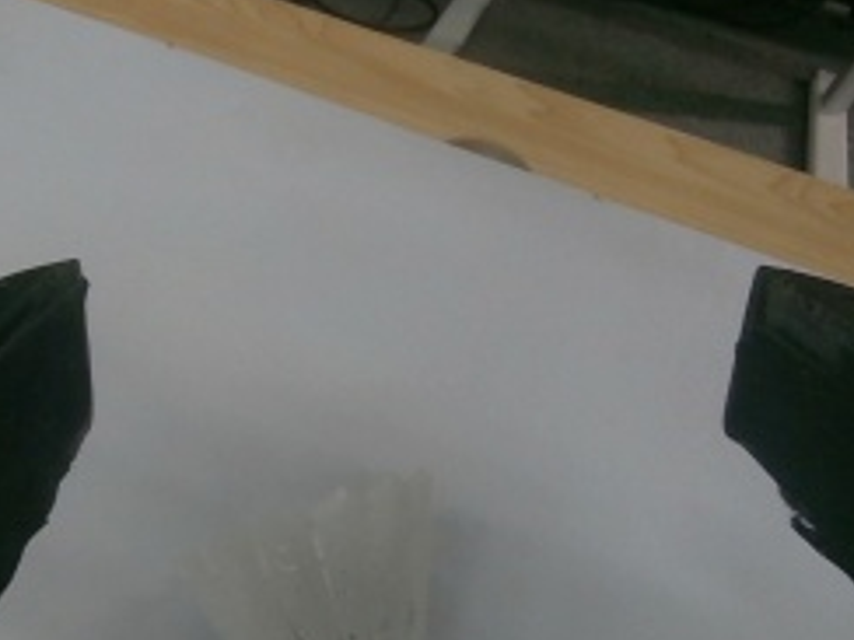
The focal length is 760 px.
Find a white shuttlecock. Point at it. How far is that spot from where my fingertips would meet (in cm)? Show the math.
Where the fingertips would meet: at (391, 306), depth ≈ 11.2 cm
White shuttlecock: at (309, 585), depth ≈ 20.2 cm
Ahead = object depth - fingertip depth = 20.2 - 11.2 = 9.0 cm
Right of the fingertips ≈ -1.5 cm
Down from the fingertips ≈ 8.0 cm
Distance = √(ahead² + right² + down²) = √(9.0² + (-1.5)² + 8.0²) = 12.1 cm
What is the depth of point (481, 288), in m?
0.277
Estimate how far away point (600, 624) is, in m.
0.205
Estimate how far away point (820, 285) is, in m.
0.084
